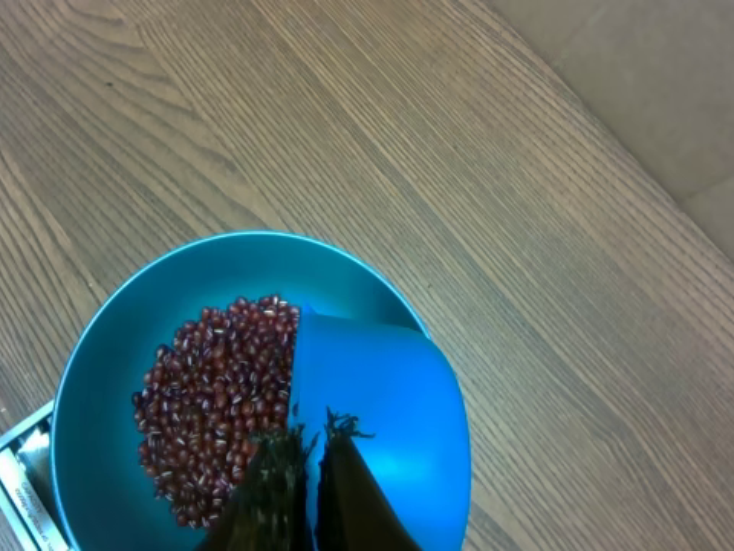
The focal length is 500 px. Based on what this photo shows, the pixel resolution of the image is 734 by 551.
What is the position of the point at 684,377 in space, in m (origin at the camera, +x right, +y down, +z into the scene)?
(0.216, 0.070, 0.360)

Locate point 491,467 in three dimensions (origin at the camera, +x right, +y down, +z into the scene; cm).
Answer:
(7.7, 12.0, 31.9)

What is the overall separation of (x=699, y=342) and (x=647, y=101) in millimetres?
173

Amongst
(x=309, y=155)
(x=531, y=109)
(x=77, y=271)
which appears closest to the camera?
(x=77, y=271)

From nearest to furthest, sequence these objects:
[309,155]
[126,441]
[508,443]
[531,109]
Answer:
[126,441], [508,443], [309,155], [531,109]

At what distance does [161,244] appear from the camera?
315 millimetres

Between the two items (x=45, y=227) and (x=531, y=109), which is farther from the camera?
(x=531, y=109)

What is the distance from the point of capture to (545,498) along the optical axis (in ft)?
1.053

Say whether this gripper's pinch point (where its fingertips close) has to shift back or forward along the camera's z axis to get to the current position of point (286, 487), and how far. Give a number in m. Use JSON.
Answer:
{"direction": "back", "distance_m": 0.027}

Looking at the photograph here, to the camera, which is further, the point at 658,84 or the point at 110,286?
the point at 658,84

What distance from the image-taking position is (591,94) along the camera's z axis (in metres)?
0.397

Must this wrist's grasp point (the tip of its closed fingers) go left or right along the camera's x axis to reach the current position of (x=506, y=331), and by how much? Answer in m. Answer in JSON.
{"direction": "right", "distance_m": 0.103}

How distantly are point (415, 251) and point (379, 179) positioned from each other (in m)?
0.058

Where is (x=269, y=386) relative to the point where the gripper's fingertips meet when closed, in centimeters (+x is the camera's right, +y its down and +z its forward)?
(-4.0, 2.2, 15.5)

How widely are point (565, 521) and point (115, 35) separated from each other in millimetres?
450

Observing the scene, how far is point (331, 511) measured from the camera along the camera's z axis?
69mm

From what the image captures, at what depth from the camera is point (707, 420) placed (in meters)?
0.355

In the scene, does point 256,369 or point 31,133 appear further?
point 31,133

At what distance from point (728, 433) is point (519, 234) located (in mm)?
191

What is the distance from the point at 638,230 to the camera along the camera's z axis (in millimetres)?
384

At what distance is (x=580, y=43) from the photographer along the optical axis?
37.9 cm

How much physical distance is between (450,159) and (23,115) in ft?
0.990

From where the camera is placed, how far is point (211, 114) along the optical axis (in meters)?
0.344

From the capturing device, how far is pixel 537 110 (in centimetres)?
39.5

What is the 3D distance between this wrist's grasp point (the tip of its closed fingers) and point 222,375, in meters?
0.166

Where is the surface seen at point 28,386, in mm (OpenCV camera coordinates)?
(-203, 67, 278)

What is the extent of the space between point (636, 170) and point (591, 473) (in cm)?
22.6
